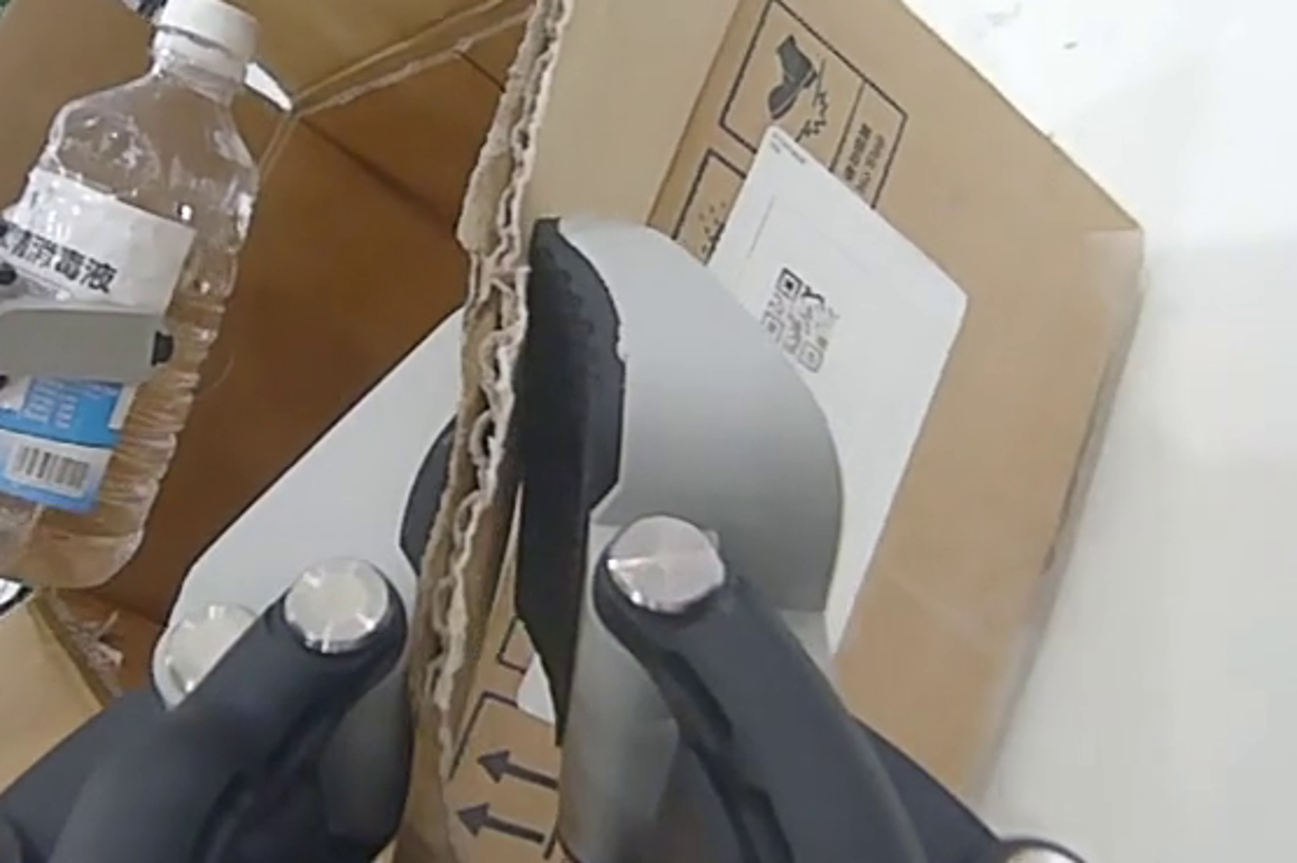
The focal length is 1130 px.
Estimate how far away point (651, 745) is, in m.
0.083
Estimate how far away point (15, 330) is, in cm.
29.5
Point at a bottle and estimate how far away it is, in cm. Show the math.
Pixel: (43, 479)
Edges: (6, 252), (215, 325)
Size in pixels = sqrt((215 - 6)**2 + (325 - 252)**2) = 221 px
Actual size ~ 6.2 cm
Distance from the camera = focal length * actual size / size in pixels = 1130 * 6.2 / 221 = 31.7 cm
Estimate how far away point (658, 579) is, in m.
0.083
